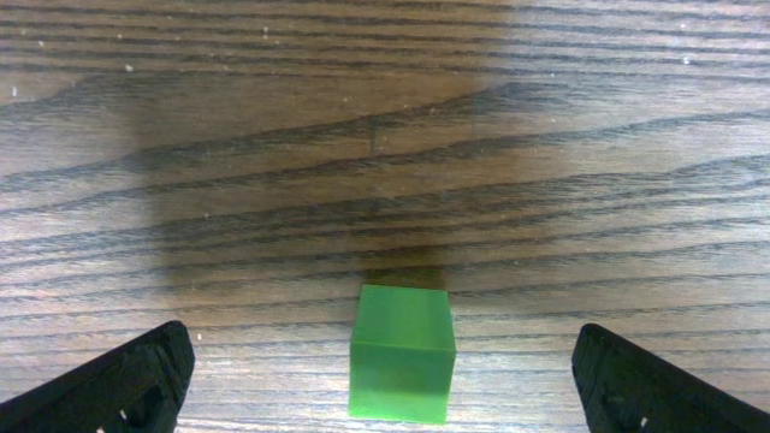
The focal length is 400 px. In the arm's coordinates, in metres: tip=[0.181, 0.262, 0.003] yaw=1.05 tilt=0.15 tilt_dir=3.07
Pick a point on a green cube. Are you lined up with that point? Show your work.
Green cube: at (403, 353)
Where the gripper would land: (384, 341)
Gap right in the picture ≈ 0.004 m
Gap up in the picture ≈ 0.000 m
Picture right, in the arm's axes = (cos(yaw), sin(yaw)) = (cos(1.05), sin(1.05)) = (0.498, 0.867)
Picture up, in the arm's axes = (-sin(yaw), cos(yaw)) = (-0.867, 0.498)
Move = gap right × picture right + gap up × picture up = 0.004 × (0.498, 0.867) + 0.000 × (-0.867, 0.498) = (0.002, 0.003) m
New position = tip + move = (0.181, 0.262) + (0.002, 0.003) = (0.183, 0.265) m
Length of the move = √(0.002² + 0.003²) = 0.004 m
Lined up (within 0.02 m)? 0.004 < 0.02, so yes
